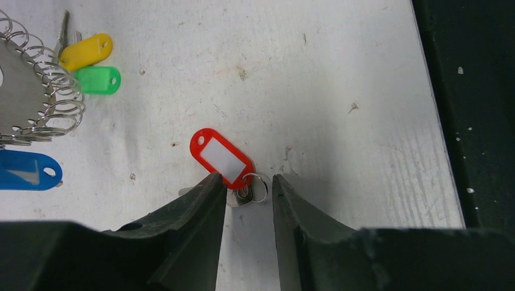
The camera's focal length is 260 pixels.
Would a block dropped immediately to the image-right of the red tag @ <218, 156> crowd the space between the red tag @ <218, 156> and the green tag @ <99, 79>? no
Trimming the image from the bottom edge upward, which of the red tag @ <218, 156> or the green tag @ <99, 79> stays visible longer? the green tag
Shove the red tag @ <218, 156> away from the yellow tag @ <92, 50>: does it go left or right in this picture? right
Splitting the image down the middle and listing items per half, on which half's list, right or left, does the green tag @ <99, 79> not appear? right
